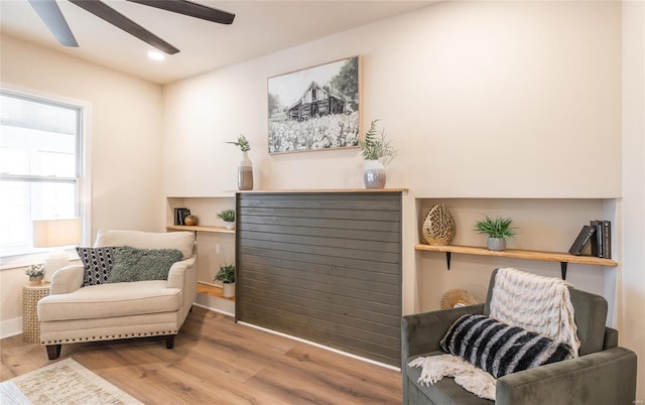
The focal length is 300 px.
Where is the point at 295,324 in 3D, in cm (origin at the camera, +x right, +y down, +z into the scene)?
(-25, 113, 280)

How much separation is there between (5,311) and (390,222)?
3656 mm

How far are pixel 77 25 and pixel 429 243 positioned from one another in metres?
3.52

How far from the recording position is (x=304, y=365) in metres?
2.37

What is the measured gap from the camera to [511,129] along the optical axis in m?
2.08

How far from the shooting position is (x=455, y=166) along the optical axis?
2.26 m

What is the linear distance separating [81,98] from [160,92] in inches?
37.9

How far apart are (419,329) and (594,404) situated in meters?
0.73

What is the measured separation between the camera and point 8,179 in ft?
9.59

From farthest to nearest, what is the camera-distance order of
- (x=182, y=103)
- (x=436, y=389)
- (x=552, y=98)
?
1. (x=182, y=103)
2. (x=552, y=98)
3. (x=436, y=389)

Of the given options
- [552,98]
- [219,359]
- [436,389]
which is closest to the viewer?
[436,389]

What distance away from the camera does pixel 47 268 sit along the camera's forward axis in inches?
112

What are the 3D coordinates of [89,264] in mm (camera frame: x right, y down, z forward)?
(-2116, 562, 2752)

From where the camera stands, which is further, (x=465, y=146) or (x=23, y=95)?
(x=23, y=95)

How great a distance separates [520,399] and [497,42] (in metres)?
2.16

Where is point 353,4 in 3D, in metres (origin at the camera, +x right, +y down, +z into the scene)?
(0.24, -1.53, 2.34)

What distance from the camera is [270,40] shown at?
9.52 ft

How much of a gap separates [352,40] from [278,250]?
202cm

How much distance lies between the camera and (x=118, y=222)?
3.71 m

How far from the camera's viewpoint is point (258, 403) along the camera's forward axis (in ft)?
6.29

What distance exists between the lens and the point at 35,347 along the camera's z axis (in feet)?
8.63

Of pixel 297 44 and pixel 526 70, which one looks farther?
pixel 297 44

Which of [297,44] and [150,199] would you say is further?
[150,199]
